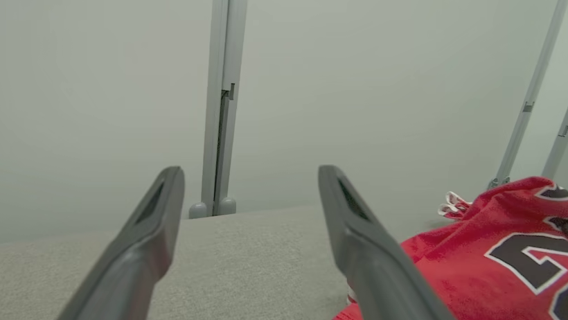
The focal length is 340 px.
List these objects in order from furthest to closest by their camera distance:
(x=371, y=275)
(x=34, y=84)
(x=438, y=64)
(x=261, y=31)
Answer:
(x=438, y=64) > (x=261, y=31) > (x=34, y=84) > (x=371, y=275)

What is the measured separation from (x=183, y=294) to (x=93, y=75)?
391 millimetres

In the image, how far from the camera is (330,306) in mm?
320

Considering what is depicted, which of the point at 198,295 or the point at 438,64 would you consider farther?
the point at 438,64

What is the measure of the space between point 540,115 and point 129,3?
3.512 ft

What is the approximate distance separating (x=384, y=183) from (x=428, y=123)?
18.9 cm

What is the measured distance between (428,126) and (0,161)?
90.3 cm

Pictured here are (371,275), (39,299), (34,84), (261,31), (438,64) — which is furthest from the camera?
(438,64)

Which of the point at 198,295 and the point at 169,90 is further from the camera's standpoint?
the point at 169,90

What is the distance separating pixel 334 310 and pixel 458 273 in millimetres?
106

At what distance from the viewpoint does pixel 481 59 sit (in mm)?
860

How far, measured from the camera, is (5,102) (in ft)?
1.539

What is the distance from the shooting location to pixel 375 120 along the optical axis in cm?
81.4

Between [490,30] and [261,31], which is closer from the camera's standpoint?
[261,31]

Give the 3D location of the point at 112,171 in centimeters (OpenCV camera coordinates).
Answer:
(-30.9, 2.1, 59.7)

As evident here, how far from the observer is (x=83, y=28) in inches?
18.76

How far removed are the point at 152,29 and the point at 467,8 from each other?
69.0cm

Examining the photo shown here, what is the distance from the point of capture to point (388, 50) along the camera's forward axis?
0.736 m

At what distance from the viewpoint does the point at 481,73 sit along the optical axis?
2.891 feet

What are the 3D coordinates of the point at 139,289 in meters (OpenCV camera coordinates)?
(-0.030, 0.027, 0.071)

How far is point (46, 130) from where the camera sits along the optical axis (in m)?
0.514

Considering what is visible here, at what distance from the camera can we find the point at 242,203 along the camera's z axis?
0.770 meters

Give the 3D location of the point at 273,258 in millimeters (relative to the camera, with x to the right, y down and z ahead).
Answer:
(-12, 104, 378)
